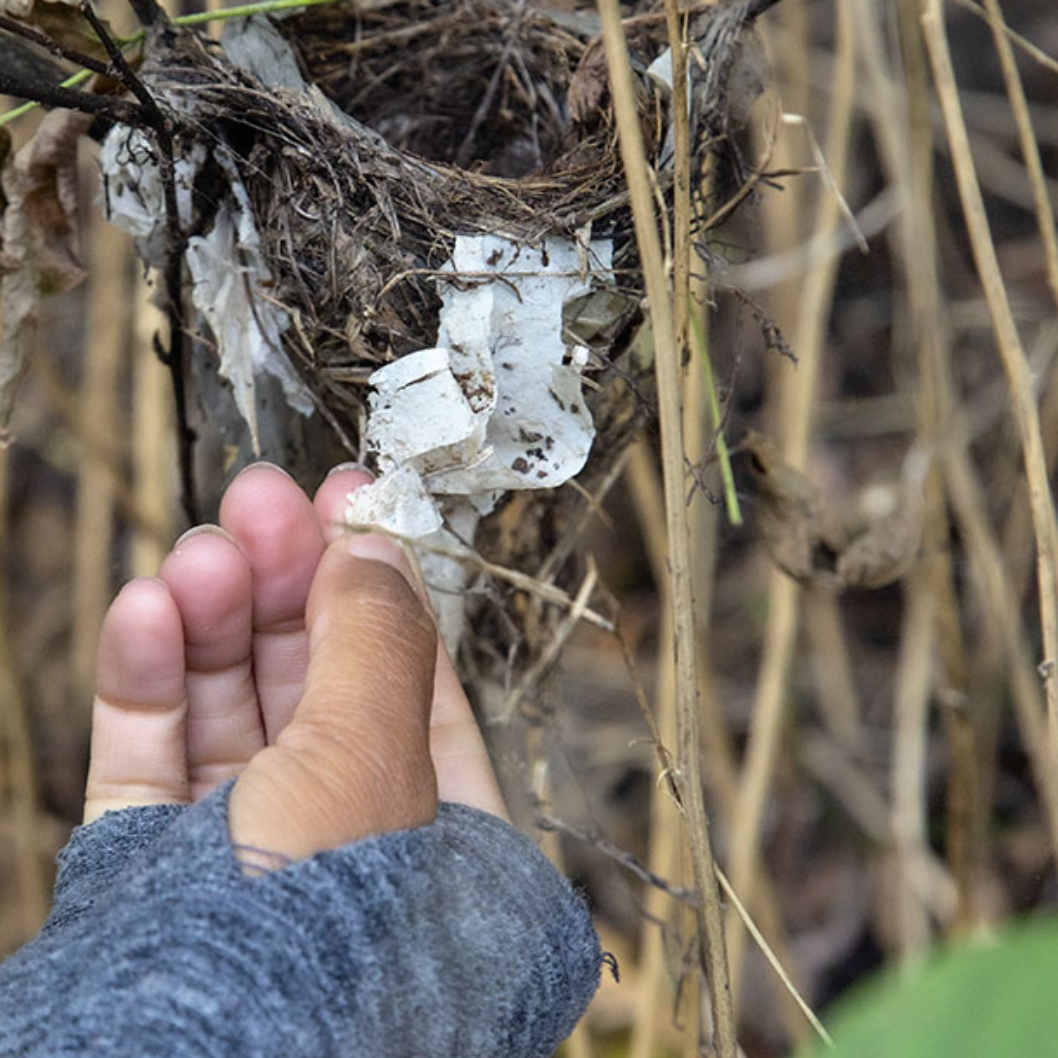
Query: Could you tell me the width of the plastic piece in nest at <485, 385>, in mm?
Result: Approximately 38 mm.
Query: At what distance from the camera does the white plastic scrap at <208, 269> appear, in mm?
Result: The depth is 410 mm.
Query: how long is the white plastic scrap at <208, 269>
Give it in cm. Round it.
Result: About 7 cm, I think.
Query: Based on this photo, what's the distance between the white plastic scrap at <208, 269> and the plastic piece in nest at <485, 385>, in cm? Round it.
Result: That's roughly 6 cm.
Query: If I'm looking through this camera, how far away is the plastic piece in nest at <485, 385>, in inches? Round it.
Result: Close to 16 in.
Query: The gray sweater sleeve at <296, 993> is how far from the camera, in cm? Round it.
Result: Somewhere near 35 cm.
